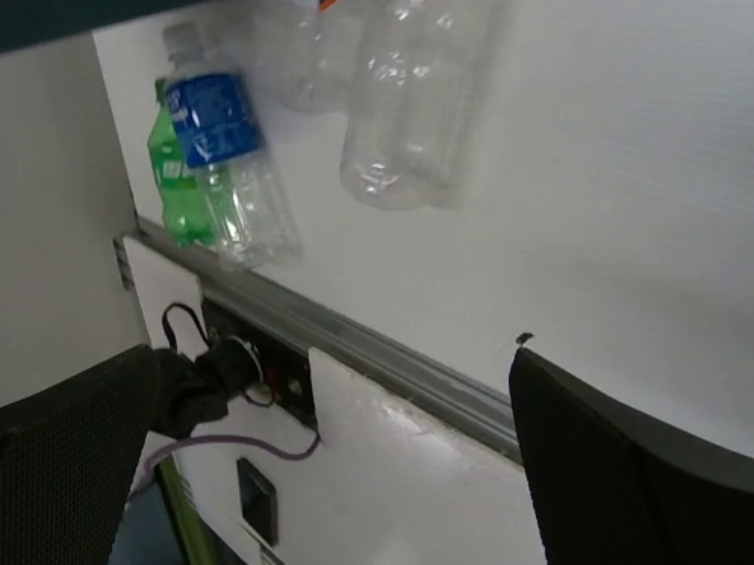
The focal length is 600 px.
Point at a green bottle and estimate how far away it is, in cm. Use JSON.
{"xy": [186, 221], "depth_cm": 57.6}
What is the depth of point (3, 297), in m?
0.78
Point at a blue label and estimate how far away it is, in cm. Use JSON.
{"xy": [214, 123], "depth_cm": 47.4}
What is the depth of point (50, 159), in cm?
76.2
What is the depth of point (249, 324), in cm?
65.7
